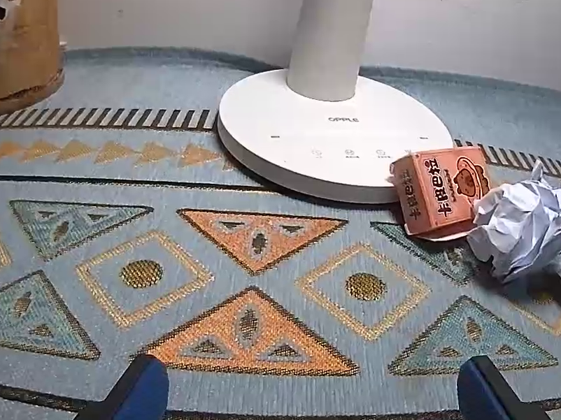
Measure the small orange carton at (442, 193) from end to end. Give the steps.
Real span ~ 4.7 cm
Edges: (436, 149), (449, 238)
Span in pixels = sqrt((449 - 436)**2 + (238 - 149)**2) = 90 px
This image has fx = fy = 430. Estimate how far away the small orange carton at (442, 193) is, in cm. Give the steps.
Distance from the camera = focal length * real span / span in pixels = 430 * 4.7 / 90 = 22.5 cm
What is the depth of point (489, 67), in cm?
35.1
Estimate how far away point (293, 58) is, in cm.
28.2
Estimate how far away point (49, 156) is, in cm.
23.0
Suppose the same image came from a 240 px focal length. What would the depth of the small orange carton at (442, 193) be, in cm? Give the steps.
Distance from the camera = focal length * real span / span in pixels = 240 * 4.7 / 90 = 12.5 cm
